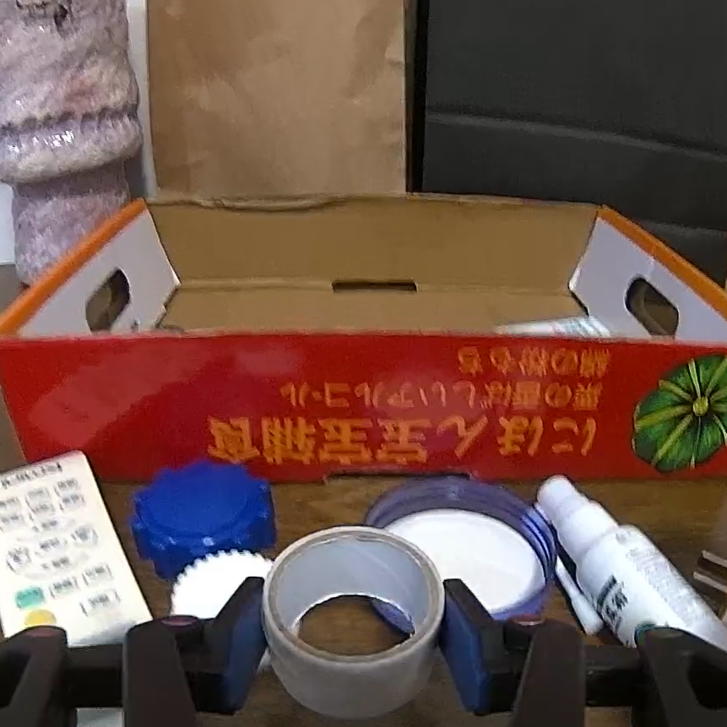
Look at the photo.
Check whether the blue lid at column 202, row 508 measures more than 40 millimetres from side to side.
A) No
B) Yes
B
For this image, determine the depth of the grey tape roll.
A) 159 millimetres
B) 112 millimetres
A
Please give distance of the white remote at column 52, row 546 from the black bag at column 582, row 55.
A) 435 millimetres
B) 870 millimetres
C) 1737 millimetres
A
